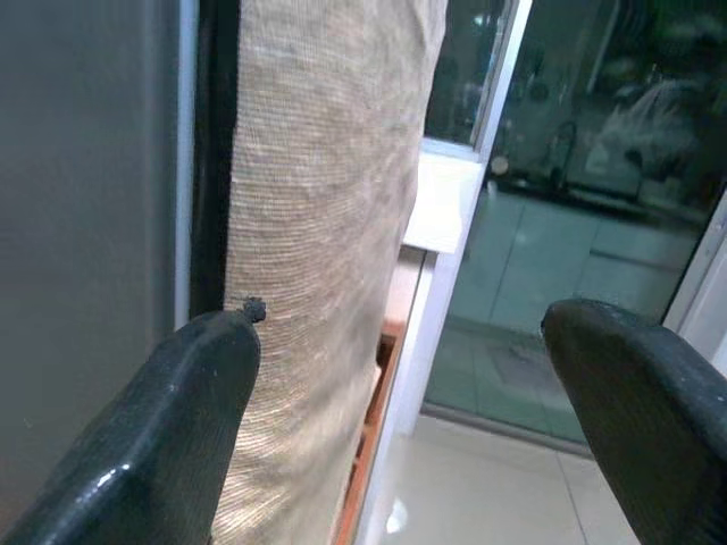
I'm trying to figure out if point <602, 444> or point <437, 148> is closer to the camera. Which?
Point <602, 444>

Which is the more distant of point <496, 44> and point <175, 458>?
Point <496, 44>

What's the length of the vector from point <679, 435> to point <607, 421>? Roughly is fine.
Roughly 0.02m

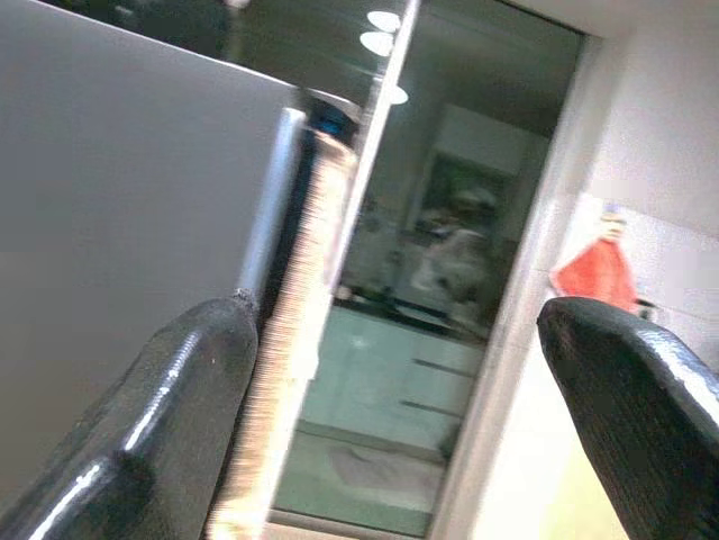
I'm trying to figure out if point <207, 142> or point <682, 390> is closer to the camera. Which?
Point <682, 390>

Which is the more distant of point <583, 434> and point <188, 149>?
Point <188, 149>

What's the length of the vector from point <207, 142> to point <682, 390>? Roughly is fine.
Roughly 0.21m

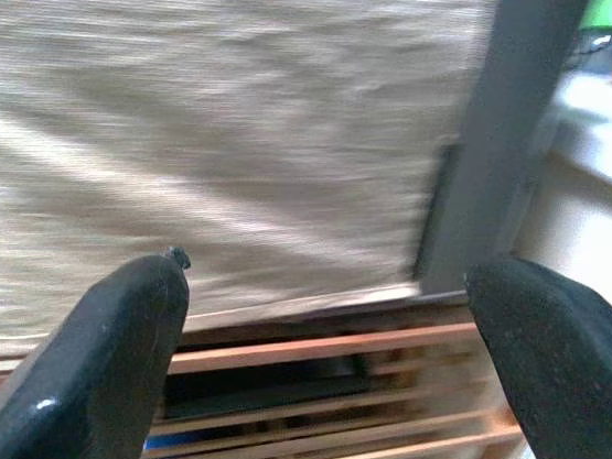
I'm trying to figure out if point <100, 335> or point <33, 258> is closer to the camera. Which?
Point <100, 335>

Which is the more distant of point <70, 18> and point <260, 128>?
Point <260, 128>

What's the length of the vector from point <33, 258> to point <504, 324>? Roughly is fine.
Roughly 0.24m

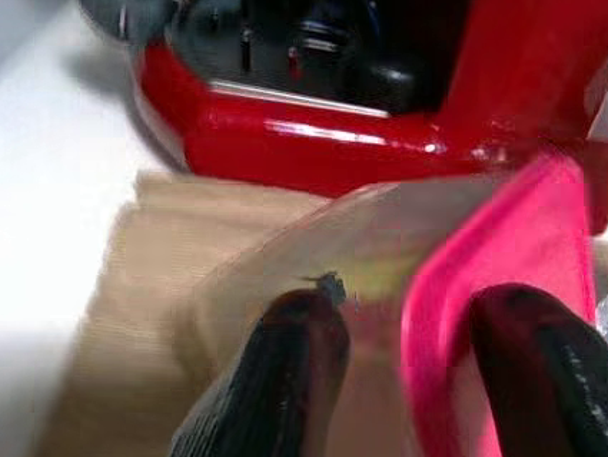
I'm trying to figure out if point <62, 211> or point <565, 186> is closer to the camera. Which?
Point <565, 186>

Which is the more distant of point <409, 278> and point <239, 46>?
Point <239, 46>

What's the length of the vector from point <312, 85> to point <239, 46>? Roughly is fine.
Roughly 0.05m

